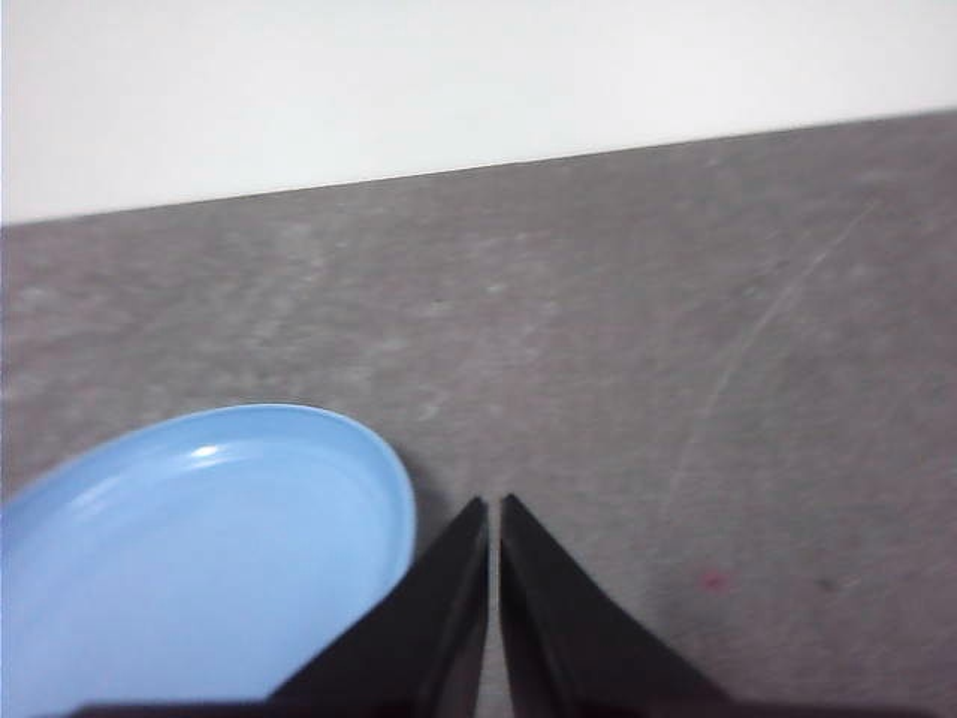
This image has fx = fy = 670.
To line the hand up with the blue plate at 190,560, how far left or right, and how far up or down? -> Left 5.0 inches, down 4.3 inches.
How far away along the pointing direction is the blue plate at 190,560 from the gripper fingertips? -> 5.1 inches.
